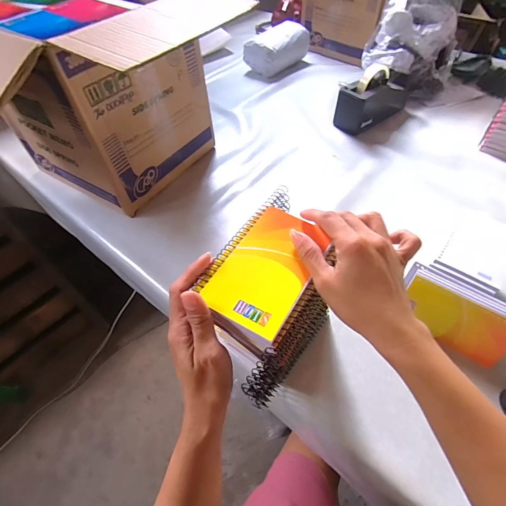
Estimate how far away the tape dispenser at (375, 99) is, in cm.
75.2
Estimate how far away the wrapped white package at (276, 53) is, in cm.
97.1
